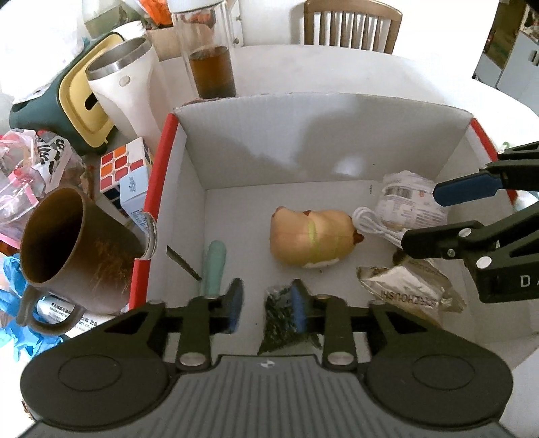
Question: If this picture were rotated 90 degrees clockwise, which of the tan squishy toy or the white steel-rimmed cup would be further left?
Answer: the tan squishy toy

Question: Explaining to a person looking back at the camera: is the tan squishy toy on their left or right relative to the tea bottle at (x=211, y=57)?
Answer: left

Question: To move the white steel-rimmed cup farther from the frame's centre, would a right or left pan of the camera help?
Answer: right

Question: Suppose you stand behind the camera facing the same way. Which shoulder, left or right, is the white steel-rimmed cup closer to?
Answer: left

